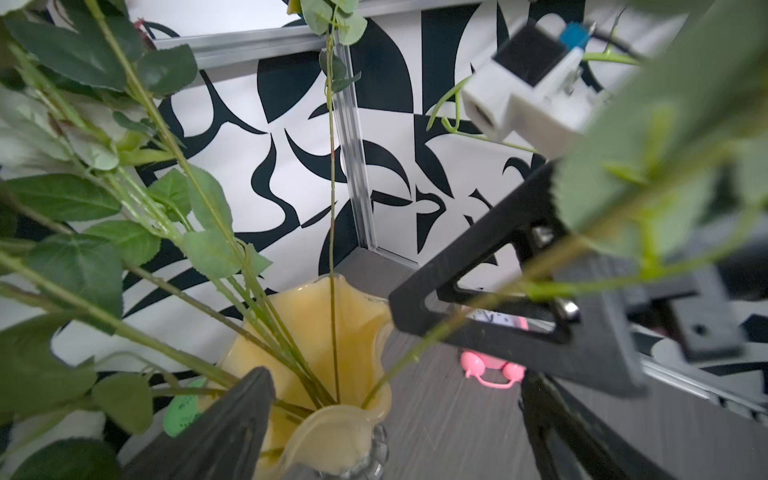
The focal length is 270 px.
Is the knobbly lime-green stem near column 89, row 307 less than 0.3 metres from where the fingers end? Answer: yes
